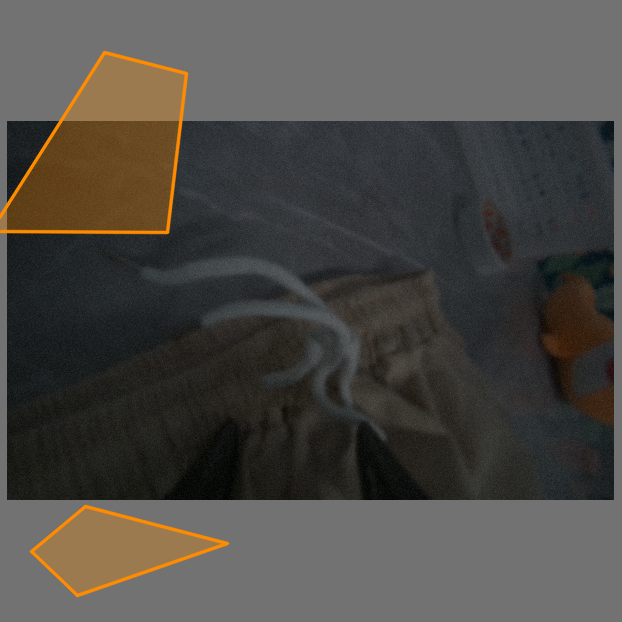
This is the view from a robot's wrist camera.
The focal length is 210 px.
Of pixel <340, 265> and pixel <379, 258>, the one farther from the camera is pixel <379, 258>.
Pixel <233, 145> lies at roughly 125 mm from the camera.
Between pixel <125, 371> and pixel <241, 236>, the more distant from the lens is pixel <241, 236>.
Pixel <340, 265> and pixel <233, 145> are 95 mm apart.
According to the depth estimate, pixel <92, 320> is 82 mm from the camera.
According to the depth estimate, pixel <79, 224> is 85 mm from the camera.
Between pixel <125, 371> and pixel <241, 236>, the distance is 79 mm.
